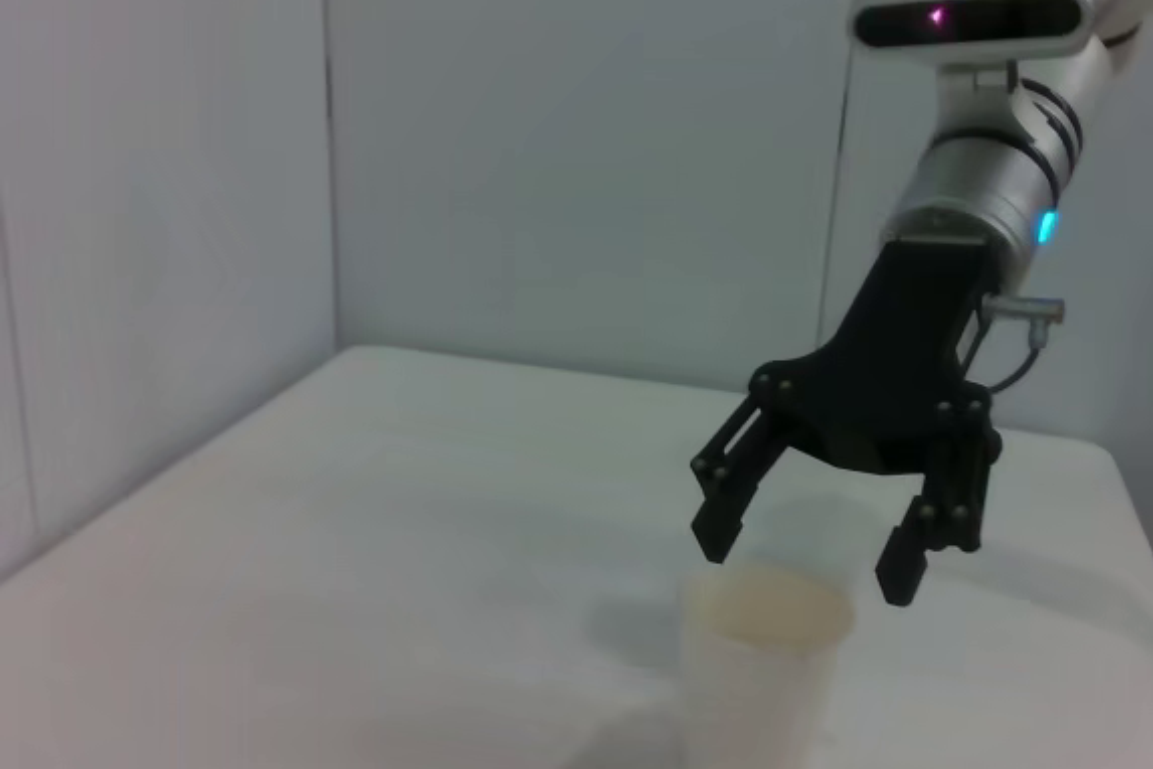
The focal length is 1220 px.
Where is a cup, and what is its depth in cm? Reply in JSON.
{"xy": [739, 715], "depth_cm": 46.8}
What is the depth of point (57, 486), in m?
0.633
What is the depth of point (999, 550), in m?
0.717
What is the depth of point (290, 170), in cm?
83.9
